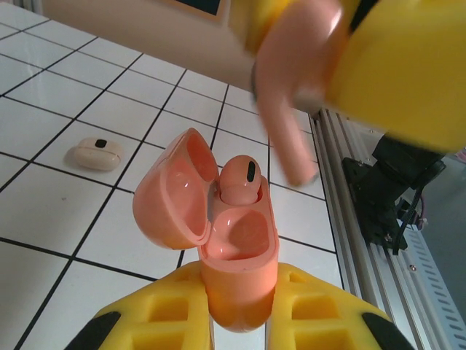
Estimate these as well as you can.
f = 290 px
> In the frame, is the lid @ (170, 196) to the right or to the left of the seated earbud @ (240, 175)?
left
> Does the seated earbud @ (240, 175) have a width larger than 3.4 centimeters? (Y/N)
N
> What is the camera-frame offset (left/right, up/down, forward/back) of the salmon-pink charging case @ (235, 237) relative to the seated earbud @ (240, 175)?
left 0.2 centimeters, down 1.8 centimeters and back 1.6 centimeters
